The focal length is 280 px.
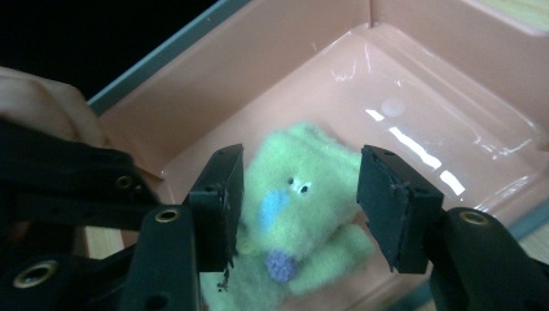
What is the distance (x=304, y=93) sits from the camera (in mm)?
236

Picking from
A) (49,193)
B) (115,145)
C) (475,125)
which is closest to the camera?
(49,193)

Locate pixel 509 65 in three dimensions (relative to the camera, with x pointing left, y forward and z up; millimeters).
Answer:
(-138, 162, 53)

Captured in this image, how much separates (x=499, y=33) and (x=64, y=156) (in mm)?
212

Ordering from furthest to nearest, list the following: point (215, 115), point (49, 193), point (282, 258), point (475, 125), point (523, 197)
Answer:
point (215, 115) > point (475, 125) > point (523, 197) > point (282, 258) > point (49, 193)

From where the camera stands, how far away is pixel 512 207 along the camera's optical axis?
15.7 cm

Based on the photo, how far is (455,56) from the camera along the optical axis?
0.635ft

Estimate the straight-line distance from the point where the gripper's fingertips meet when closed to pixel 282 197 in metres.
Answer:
0.046

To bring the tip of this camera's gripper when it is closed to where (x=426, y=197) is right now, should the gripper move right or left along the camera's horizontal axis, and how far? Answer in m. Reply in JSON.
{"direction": "right", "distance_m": 0.030}

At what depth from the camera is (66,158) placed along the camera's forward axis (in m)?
0.075

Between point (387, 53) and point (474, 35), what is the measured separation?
0.062 m

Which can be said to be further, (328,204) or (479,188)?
(479,188)

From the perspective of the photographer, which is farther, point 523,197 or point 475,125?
point 475,125

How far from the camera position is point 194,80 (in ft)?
0.692

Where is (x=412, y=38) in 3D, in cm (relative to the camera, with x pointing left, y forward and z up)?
(-10.9, 21.9, 9.2)

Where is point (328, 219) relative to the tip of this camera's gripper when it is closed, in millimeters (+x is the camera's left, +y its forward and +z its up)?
(-19, 29, -24)

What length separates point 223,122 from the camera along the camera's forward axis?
0.825 feet

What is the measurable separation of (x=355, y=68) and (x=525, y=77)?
0.350 ft

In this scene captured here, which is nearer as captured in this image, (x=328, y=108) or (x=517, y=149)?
(x=517, y=149)

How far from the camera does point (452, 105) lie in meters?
0.191

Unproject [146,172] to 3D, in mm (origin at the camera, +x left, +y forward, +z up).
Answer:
(104, 231, -14)

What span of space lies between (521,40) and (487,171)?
0.242 feet

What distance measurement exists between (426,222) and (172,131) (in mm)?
206

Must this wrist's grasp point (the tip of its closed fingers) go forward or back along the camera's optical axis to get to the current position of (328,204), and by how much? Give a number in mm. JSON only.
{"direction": "forward", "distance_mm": 33}

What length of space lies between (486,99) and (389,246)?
6.38 inches

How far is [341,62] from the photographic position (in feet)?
0.772

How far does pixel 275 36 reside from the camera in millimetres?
216
